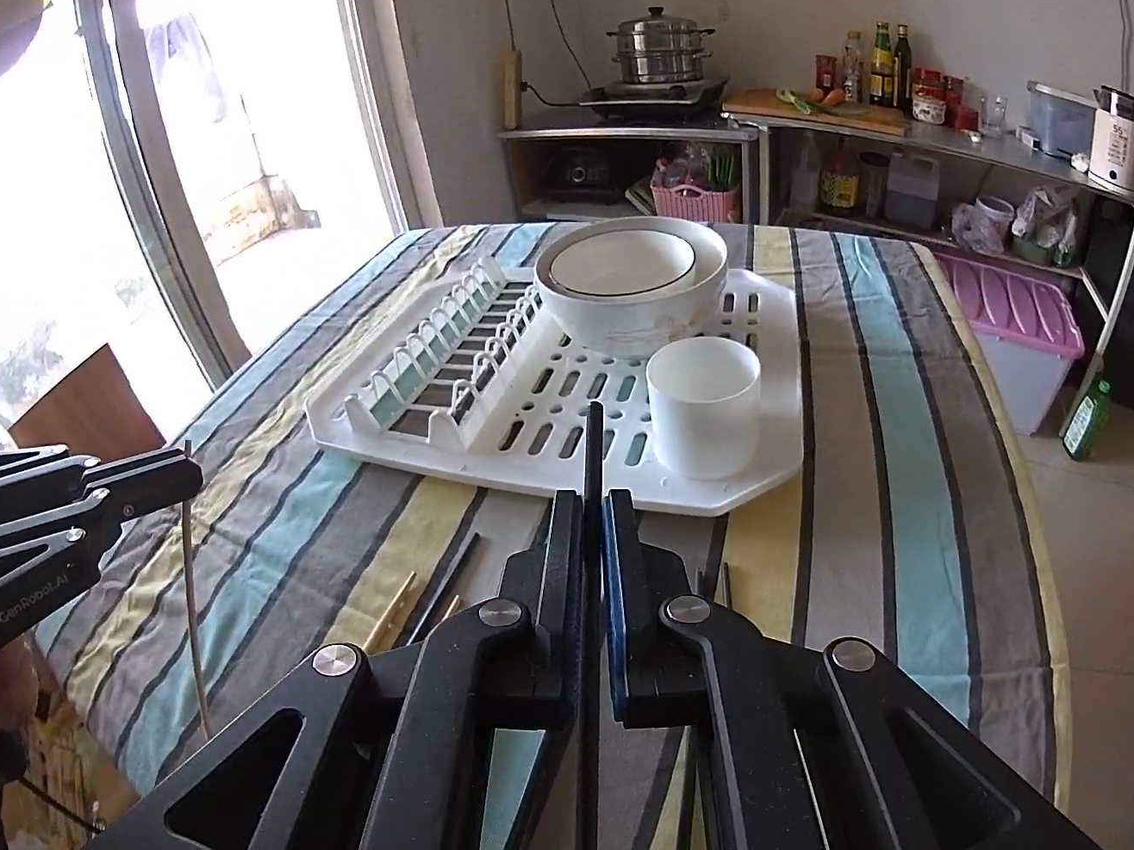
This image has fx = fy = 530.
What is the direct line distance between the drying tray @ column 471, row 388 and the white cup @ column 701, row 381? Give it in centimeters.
16.8 centimeters
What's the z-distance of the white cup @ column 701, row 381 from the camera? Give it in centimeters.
32.2 centimeters
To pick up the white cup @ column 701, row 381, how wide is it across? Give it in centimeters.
6.3 centimeters
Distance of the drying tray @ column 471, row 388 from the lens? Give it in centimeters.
38.5 centimeters
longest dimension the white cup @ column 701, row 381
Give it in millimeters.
88 millimeters
